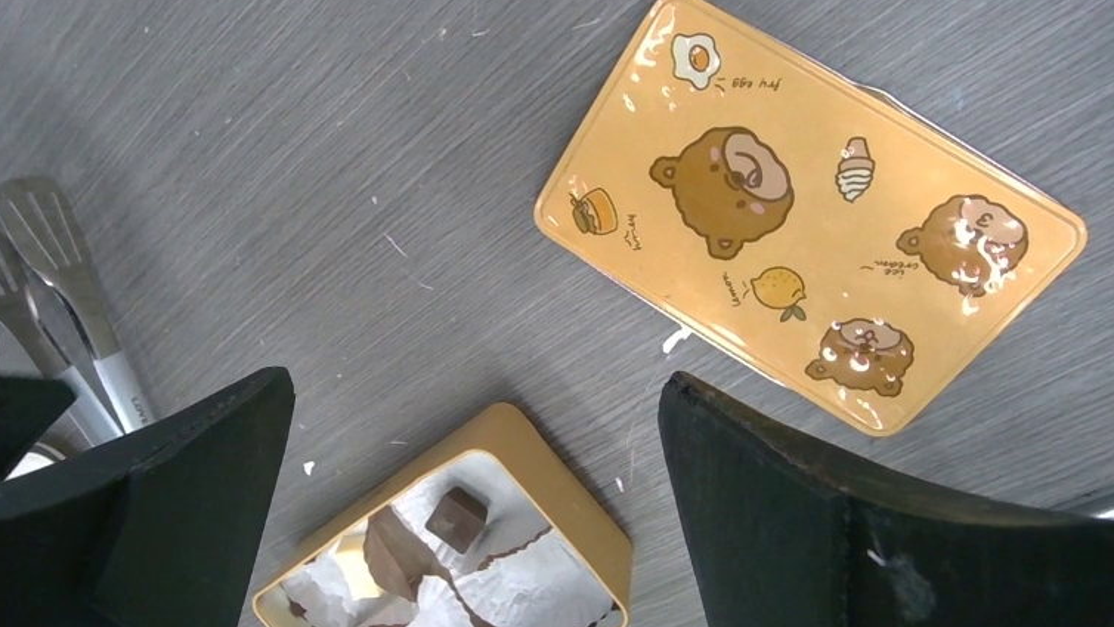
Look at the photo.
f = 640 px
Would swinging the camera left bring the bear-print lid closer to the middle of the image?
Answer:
no
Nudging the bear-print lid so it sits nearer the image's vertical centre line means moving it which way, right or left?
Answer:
left
